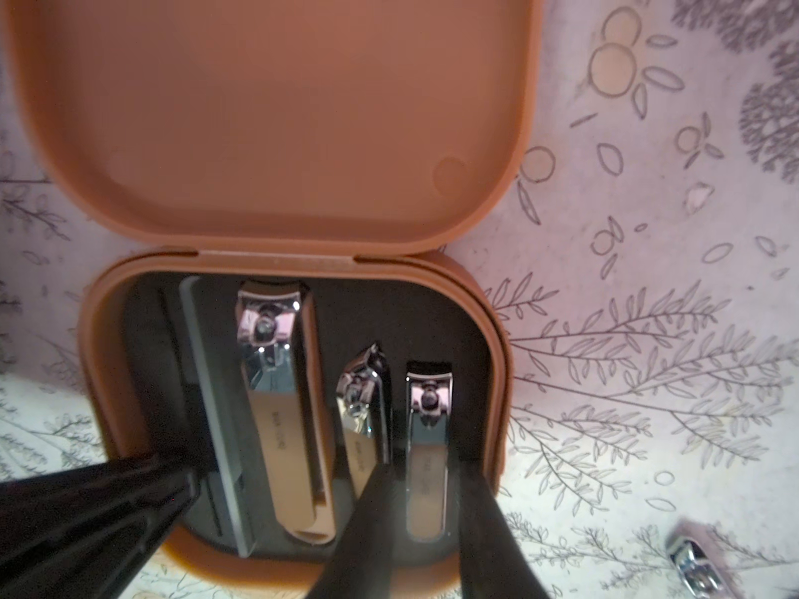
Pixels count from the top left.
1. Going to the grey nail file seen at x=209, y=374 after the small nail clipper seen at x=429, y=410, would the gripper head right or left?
left
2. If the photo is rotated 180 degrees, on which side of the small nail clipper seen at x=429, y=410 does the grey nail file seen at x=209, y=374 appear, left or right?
right
